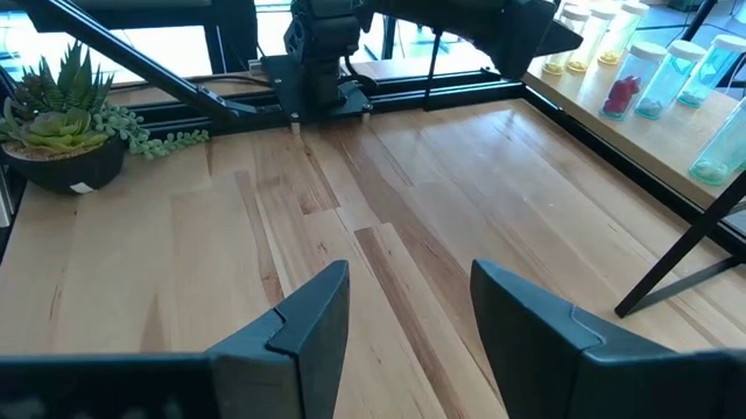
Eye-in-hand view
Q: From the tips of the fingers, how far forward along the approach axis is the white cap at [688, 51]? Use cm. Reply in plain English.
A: Moving straight along its axis, the tool tip reaches the level of the white cap at [688, 51] after 23.8 centimeters.
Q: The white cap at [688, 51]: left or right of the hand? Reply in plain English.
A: In the photo, the white cap at [688, 51] is found to the right of the gripper.
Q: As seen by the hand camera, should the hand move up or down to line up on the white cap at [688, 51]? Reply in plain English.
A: To face the white cap at [688, 51] head-on, the arm should shift in its camera frame up.
